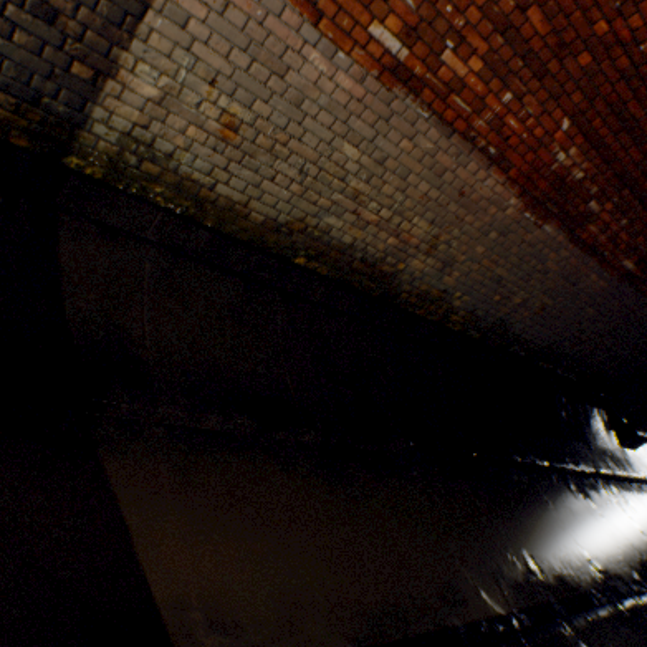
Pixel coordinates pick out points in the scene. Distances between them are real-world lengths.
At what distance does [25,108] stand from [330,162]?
2.14m

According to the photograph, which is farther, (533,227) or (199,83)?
(533,227)

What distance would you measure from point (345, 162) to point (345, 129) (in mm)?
279

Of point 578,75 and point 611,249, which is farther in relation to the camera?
point 611,249

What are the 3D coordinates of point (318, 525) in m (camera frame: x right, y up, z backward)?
(-0.05, -1.35, -3.48)

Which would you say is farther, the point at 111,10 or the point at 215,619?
the point at 111,10

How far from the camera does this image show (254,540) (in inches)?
119

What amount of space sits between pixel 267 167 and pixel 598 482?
7.19m

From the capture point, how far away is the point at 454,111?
4.38m

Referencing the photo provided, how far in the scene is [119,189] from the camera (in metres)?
3.68

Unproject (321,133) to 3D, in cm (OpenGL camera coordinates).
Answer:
(-3, 141, -405)

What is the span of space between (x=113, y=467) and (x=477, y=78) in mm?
3815

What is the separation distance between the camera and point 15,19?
2.83 metres

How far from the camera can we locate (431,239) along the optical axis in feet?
17.5

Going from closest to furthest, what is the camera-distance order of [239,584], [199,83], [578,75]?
[239,584], [199,83], [578,75]

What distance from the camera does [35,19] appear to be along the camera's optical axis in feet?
9.39

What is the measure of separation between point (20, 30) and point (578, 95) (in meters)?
4.21

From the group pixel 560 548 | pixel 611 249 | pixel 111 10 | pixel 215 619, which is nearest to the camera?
pixel 215 619

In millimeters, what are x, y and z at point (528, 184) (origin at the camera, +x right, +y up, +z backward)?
(1963, 1331, -5331)

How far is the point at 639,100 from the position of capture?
4900 mm

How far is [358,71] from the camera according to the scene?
383 centimetres

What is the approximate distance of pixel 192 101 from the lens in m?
3.50

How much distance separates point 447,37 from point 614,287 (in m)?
4.92
